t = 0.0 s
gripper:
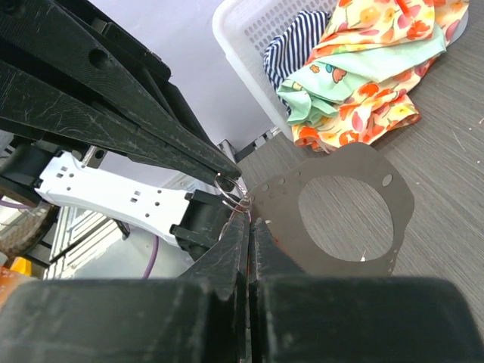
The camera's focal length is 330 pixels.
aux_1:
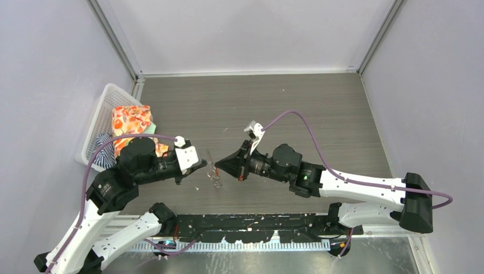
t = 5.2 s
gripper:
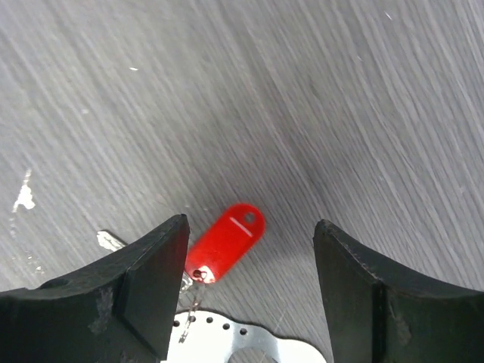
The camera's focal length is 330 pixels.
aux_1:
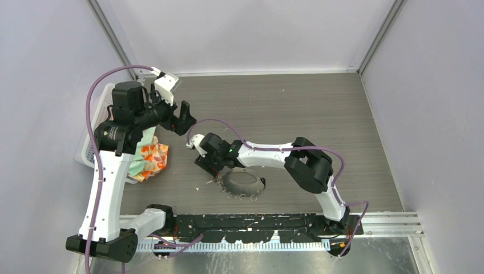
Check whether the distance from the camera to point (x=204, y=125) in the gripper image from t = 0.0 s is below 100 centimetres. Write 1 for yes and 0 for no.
1
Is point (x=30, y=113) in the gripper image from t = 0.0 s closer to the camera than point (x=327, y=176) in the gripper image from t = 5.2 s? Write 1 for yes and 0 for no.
1
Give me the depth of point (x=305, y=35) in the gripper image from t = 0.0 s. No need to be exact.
approximately 56 centimetres
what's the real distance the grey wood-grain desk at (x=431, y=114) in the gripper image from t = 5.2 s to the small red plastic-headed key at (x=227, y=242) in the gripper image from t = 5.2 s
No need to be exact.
approximately 12 centimetres
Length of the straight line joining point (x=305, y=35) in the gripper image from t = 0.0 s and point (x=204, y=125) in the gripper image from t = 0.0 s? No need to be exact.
approximately 27 centimetres
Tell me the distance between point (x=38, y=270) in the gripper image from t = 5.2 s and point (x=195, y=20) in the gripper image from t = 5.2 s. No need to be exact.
approximately 15 centimetres
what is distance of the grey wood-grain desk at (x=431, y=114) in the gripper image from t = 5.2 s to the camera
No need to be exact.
approximately 15 centimetres
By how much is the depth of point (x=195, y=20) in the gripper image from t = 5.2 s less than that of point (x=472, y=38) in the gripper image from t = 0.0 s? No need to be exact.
36 centimetres
